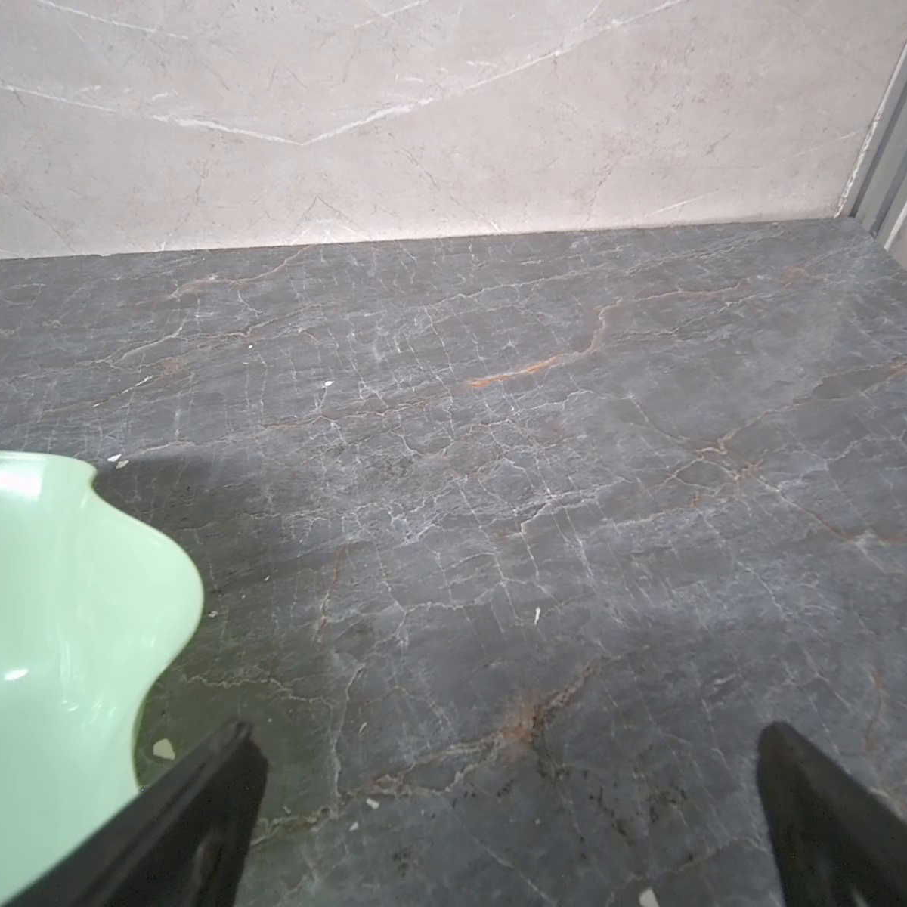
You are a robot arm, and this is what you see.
Give the horizontal offset in the image from the fingertips to the pale green fruit bowl at 7,609. Left by 17.2 centimeters
Along the approach axis, how far is the pale green fruit bowl at 7,609 ahead of the jaws? 7.3 centimeters
